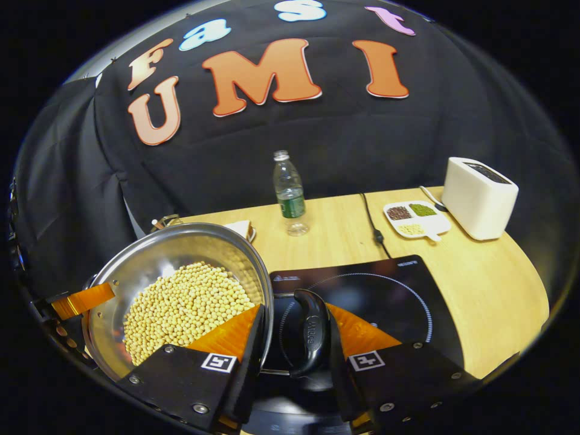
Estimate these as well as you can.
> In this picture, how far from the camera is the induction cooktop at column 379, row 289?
Approx. 23.8 centimetres.
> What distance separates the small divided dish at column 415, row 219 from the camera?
Approx. 41.7 centimetres.
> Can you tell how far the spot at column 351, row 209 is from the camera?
Approx. 54.9 centimetres.
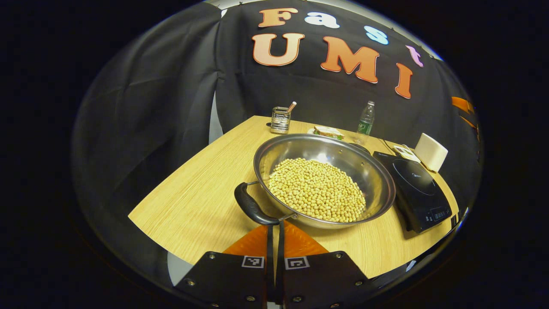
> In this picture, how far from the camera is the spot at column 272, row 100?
Approx. 79.5 centimetres.
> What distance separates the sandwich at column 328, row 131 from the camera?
Approx. 53.0 centimetres.
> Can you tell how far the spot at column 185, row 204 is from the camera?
Approx. 20.3 centimetres.
